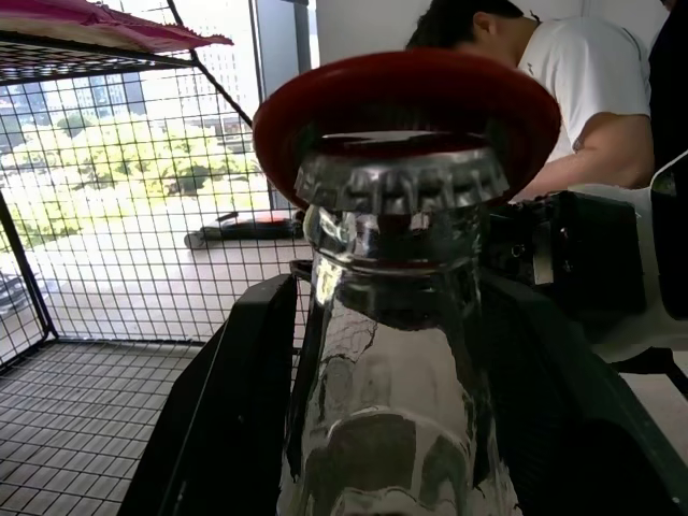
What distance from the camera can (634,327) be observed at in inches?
5.44

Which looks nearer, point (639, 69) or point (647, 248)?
point (647, 248)

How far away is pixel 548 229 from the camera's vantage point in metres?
0.140

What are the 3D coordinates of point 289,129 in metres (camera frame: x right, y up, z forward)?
(-0.009, 0.020, 0.068)

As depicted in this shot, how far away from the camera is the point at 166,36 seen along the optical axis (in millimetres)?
195

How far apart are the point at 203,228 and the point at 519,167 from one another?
0.557 meters

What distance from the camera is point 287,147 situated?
2.79 inches

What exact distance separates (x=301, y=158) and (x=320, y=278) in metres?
0.021

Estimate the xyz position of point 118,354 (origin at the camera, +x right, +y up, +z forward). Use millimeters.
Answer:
(-177, -76, 332)

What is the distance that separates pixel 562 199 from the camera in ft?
0.459

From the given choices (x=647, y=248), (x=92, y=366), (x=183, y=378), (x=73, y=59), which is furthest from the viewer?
(x=92, y=366)

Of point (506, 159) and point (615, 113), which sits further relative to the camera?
point (615, 113)

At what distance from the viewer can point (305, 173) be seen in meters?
0.071

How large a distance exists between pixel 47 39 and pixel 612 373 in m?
0.243

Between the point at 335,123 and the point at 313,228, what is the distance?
0.018 metres

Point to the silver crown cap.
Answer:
(401,178)

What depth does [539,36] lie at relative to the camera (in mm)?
861

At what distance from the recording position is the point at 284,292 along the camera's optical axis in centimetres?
8.6
